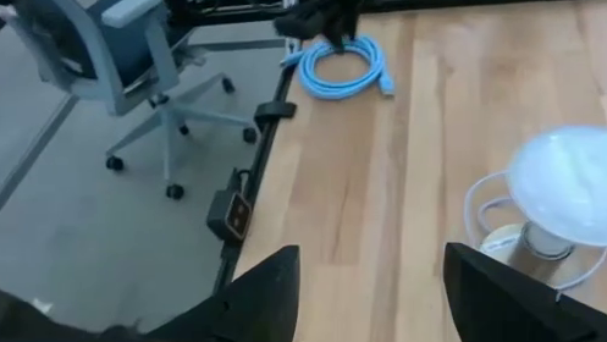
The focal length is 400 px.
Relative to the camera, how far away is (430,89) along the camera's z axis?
0.544 metres

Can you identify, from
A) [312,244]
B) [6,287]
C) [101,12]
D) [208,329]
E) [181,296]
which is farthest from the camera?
[6,287]

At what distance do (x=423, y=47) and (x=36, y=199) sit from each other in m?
1.947

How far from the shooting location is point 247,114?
1.874 meters

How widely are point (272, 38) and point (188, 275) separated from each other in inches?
52.35

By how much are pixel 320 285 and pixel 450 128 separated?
0.845 ft

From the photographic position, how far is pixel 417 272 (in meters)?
0.395

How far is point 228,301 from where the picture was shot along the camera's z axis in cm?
7.1

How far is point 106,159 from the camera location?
1890 mm

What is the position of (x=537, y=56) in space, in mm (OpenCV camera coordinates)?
(328, -160, 532)

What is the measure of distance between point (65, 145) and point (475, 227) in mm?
2181

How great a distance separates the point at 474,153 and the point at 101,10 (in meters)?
1.185

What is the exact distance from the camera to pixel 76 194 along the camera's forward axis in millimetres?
1850

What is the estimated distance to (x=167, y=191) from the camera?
166.9cm

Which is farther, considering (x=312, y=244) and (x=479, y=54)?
(x=479, y=54)

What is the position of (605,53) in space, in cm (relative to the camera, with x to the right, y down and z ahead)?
(40.8, -16.0, 50.7)

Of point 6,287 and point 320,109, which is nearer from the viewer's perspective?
point 320,109

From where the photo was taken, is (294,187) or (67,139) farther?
(67,139)

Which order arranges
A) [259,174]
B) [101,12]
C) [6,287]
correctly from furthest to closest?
[6,287] > [101,12] > [259,174]

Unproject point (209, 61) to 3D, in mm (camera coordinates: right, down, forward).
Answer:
(-493, -578, 2165)

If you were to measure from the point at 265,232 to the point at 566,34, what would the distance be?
0.505 m

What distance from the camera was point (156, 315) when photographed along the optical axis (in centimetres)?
139.1

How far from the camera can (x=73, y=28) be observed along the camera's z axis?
47.79 inches
